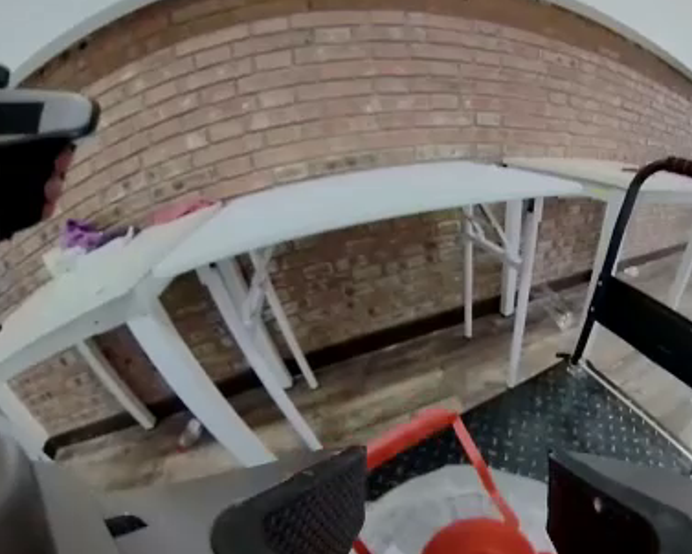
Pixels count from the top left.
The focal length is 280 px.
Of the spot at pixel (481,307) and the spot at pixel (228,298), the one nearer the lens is the spot at pixel (228,298).
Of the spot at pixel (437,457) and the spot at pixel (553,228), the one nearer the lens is the spot at pixel (437,457).
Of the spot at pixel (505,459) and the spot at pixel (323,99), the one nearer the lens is the spot at pixel (505,459).
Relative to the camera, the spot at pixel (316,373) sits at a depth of 124.0 cm.
